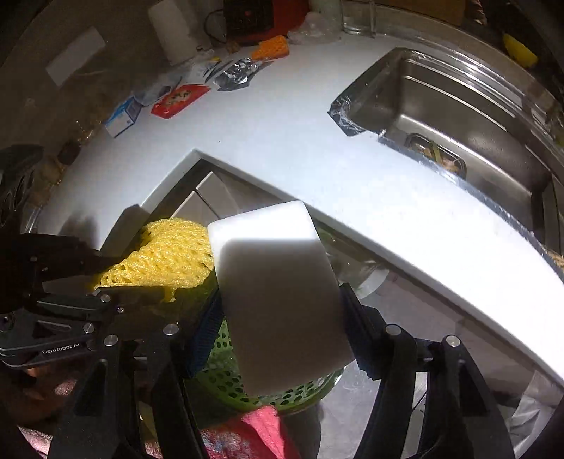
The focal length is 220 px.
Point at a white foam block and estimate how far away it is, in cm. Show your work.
Pixel: (279, 293)
Edges: (224, 312), (338, 284)
Span in the image = √((338 − 224)² + (312 − 284)²) = 117 px
Real span ≈ 5.9 cm
Distance from the camera = focal length × real span ÷ span in the image = 220 × 5.9 ÷ 117 = 11.1 cm
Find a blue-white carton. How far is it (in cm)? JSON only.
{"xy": [122, 118], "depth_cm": 30.8}
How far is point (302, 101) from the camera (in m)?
0.226
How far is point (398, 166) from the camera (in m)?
0.163
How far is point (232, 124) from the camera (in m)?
0.231
